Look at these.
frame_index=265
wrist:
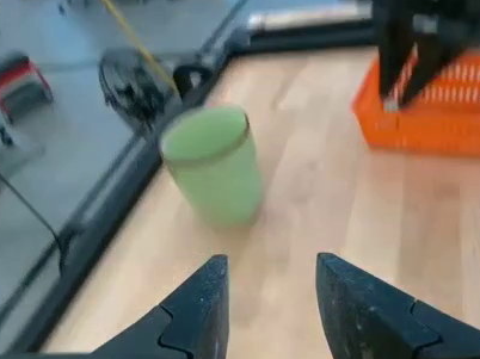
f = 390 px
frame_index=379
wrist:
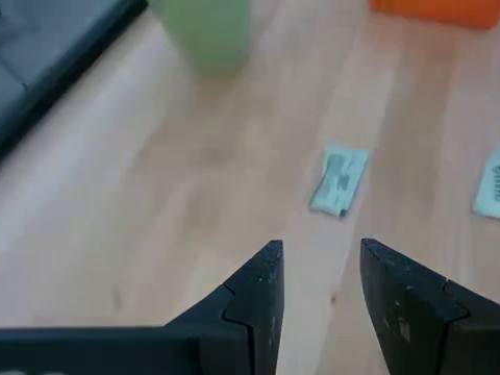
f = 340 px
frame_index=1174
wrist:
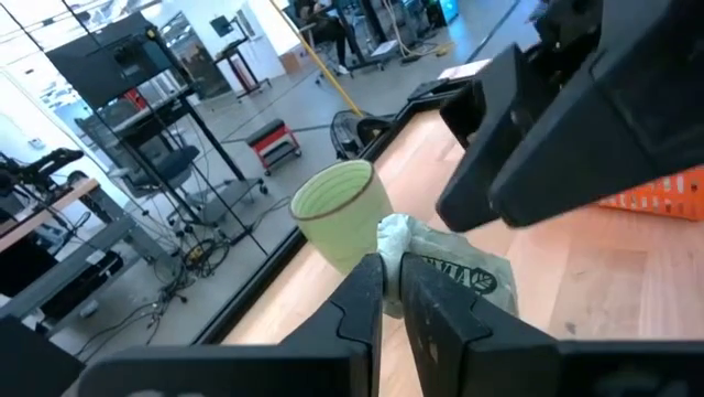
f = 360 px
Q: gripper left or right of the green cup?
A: right
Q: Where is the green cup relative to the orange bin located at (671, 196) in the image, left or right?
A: left
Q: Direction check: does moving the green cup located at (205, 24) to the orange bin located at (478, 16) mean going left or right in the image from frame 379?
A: right
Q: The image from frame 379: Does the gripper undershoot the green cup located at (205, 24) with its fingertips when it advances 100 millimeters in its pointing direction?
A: yep
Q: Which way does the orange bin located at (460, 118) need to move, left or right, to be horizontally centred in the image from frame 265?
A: left
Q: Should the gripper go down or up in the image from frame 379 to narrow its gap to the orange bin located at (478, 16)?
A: up
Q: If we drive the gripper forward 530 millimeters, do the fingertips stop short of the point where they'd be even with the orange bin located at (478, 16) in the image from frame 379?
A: nope
